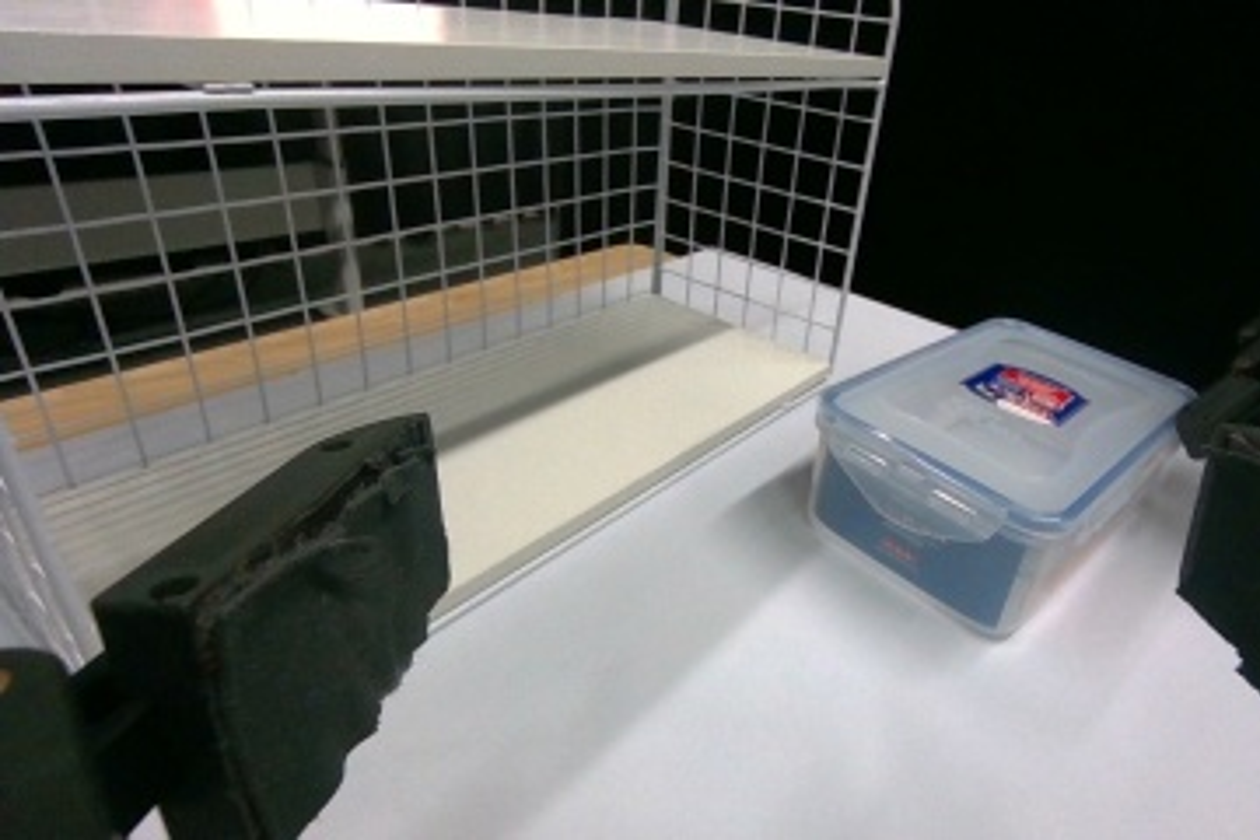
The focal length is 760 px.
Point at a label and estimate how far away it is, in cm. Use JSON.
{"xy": [1013, 386], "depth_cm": 36.8}
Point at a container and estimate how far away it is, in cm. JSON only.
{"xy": [995, 439], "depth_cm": 32.5}
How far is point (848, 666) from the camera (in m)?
0.294
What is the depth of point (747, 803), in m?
0.239
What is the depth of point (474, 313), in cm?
52.1
